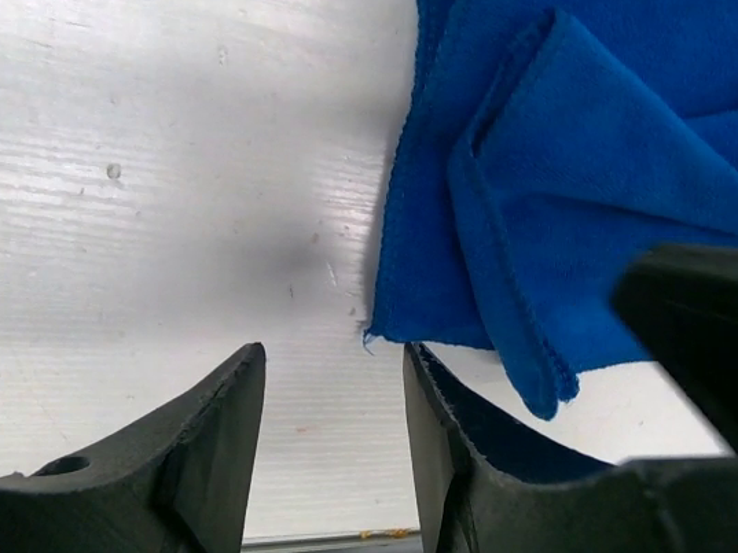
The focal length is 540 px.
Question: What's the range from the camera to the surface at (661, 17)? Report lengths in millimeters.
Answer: 177 millimeters.

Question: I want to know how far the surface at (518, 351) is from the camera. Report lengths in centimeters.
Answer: 18.3 centimeters.

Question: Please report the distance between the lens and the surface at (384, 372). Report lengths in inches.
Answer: 8.3 inches.

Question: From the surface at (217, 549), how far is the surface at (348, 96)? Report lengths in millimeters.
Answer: 129 millimeters.

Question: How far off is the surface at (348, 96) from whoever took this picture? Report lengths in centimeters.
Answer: 16.7 centimeters.

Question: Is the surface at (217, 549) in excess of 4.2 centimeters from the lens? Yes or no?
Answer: Yes.

